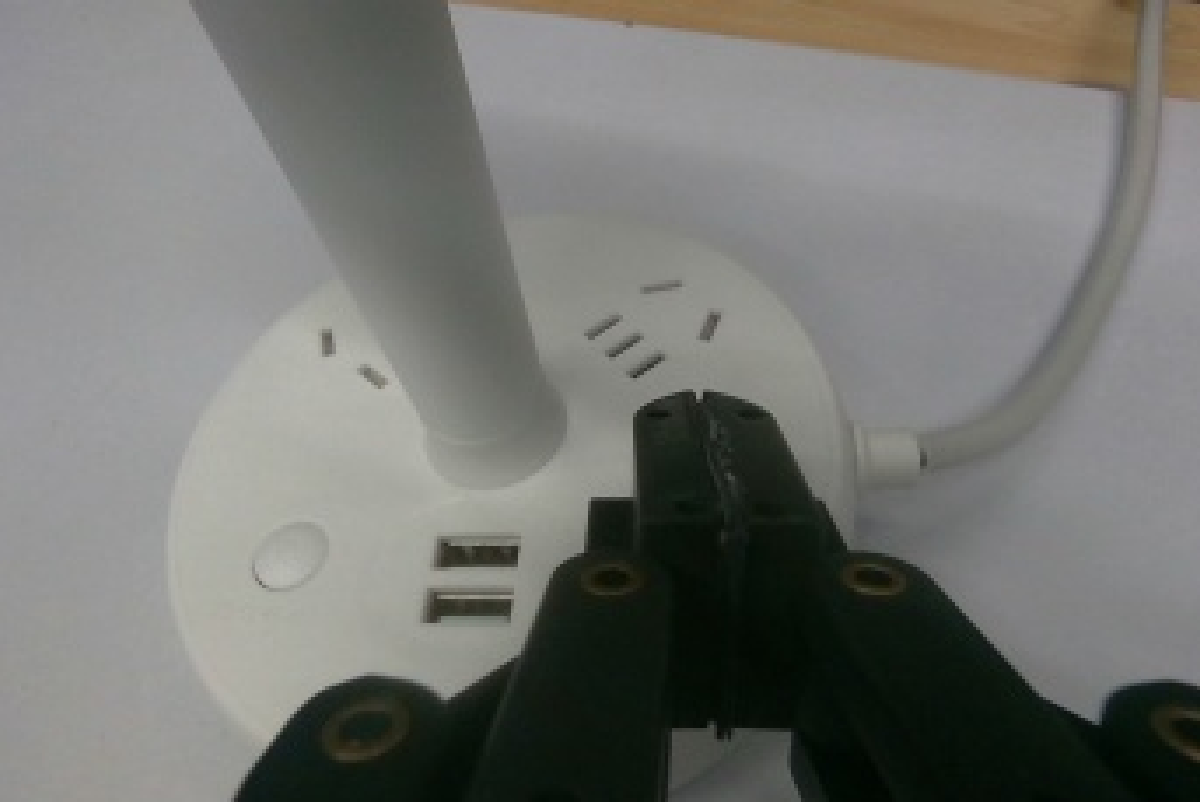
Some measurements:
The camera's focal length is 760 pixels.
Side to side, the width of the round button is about 1.1 cm.
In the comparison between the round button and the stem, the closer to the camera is the stem.
